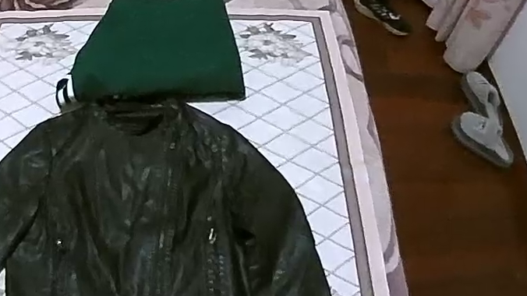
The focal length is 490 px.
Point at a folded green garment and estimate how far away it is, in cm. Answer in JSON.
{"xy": [160, 61], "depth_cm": 89.9}
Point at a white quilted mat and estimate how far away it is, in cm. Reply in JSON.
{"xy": [301, 119], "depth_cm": 90.6}
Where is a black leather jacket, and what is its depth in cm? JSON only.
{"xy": [137, 251], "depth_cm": 76.7}
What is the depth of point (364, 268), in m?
0.759
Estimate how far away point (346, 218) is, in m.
0.803
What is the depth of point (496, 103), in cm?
145.1
